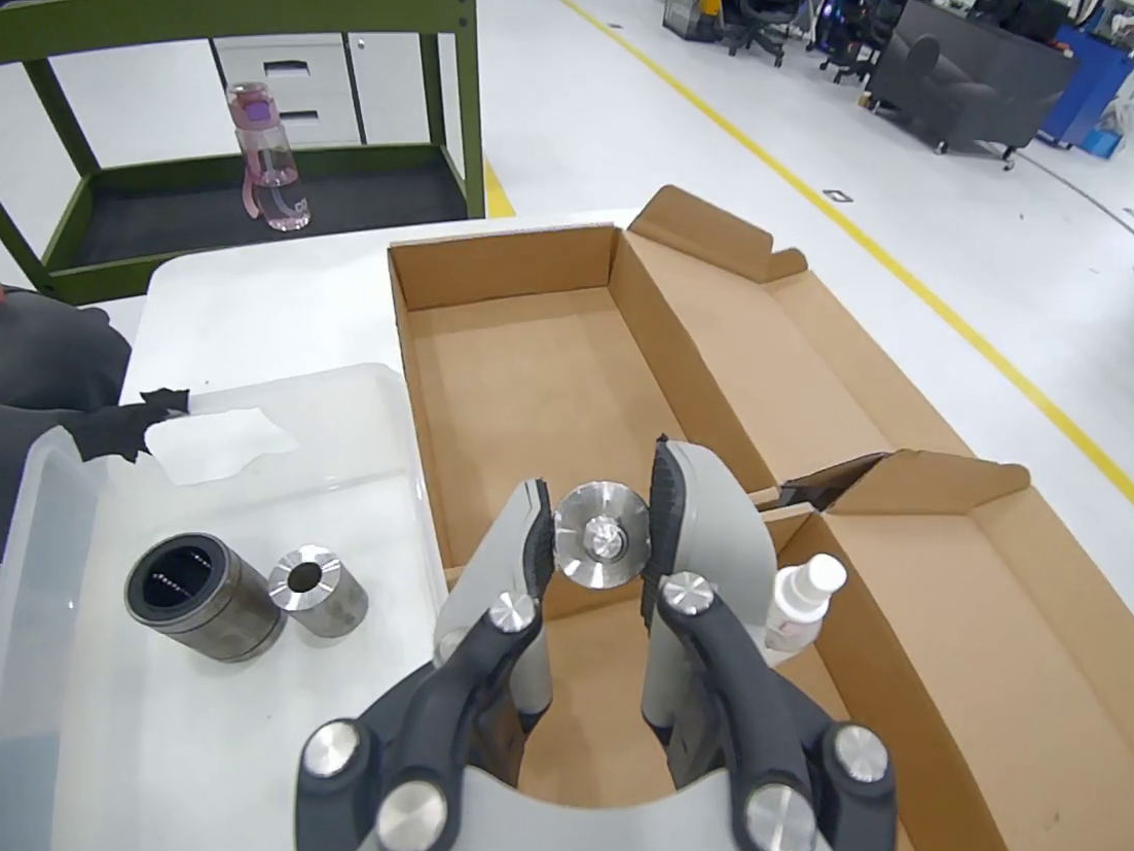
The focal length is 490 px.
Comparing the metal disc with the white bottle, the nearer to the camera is the metal disc.
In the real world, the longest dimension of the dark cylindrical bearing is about 8.3 centimeters.
